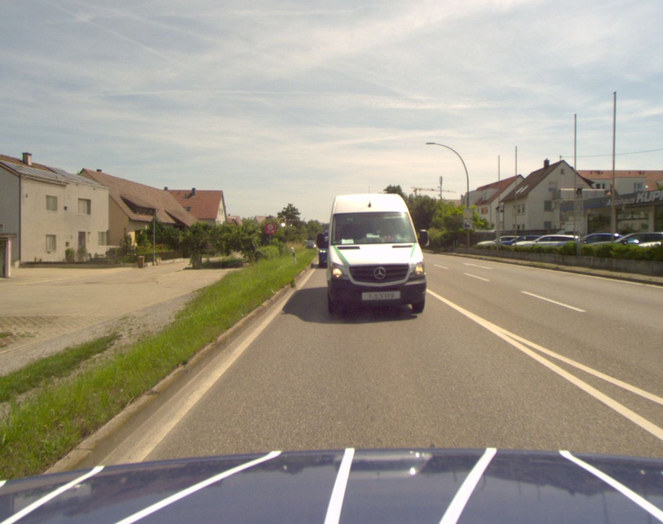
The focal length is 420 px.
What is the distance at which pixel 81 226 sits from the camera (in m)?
40.9

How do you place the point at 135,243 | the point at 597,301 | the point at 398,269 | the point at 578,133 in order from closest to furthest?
1. the point at 398,269
2. the point at 597,301
3. the point at 578,133
4. the point at 135,243

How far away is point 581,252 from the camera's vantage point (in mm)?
17989

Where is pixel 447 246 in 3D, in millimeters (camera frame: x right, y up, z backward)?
(11940, 1630, -42058)

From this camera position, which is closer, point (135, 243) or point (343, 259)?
point (343, 259)

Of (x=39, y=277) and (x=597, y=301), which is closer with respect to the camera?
(x=597, y=301)

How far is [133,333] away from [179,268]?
2558 cm

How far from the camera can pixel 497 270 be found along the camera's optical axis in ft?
61.9

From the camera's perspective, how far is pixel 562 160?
5459 cm

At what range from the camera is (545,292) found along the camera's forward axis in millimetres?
11695

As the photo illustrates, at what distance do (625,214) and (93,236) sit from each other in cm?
4855

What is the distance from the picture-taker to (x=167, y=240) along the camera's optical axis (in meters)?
49.1

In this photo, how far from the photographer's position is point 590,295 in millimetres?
10876

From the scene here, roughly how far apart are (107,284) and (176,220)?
43.8m

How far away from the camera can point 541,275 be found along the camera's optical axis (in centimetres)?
1631

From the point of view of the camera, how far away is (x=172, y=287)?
19410mm

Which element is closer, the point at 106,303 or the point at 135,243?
the point at 106,303

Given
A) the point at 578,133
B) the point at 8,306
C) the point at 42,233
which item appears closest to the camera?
the point at 8,306

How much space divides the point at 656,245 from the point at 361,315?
1424 cm

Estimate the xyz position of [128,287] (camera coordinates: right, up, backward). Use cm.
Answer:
(-941, -114, -2021)

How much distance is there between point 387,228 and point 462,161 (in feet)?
92.5

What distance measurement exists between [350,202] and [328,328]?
317 cm

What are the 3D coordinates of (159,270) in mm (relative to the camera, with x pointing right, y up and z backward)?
(-12502, -562, -31513)
